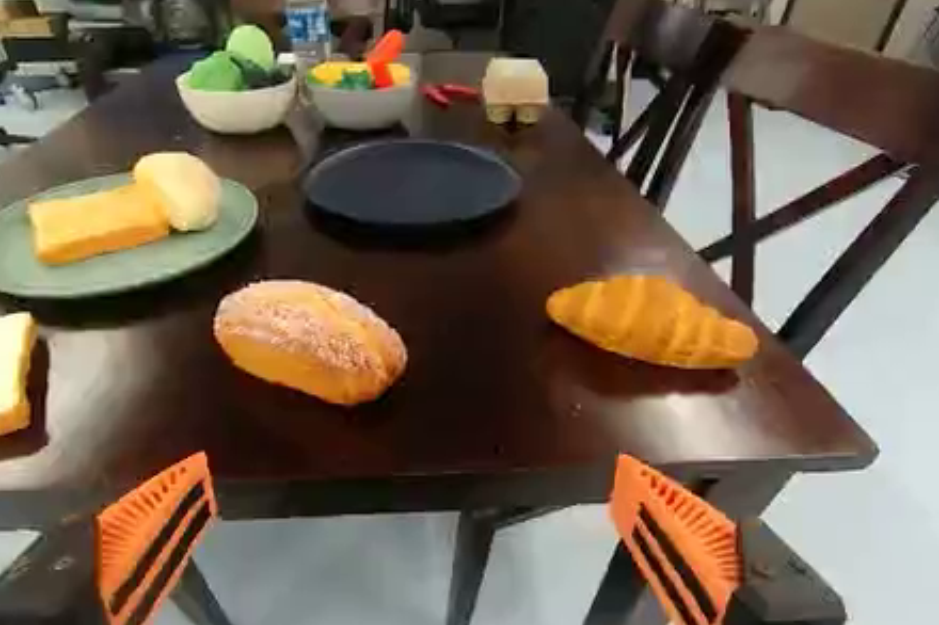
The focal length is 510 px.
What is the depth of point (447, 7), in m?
3.203
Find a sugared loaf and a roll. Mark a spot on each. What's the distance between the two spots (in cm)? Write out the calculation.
Sugared loaf: at (312, 342), depth: about 30.0 cm
Roll: at (178, 188), depth: about 46.9 cm
Gap in the image plane: about 21.7 cm
Depth gap = 46.9 - 30.0 = 16.9 cm
Total distance = sqrt(gap in the image plane^2 + depth gap^2) = sqrt(21.7^2 + 16.9^2) = 27.5 cm
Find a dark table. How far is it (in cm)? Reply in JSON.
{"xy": [476, 325], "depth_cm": 39.7}
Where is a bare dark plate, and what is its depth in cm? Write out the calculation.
Location: (412, 180)
Opposite edges: (306, 193), (519, 193)
Apparent size = 519 - 306 = 213 px
True size: about 23.1 cm
Distance = focal length * true size / apparent size = 510 * 23.1 / 213 = 55.3 cm
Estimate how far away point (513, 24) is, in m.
2.868
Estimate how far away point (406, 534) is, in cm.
99.4
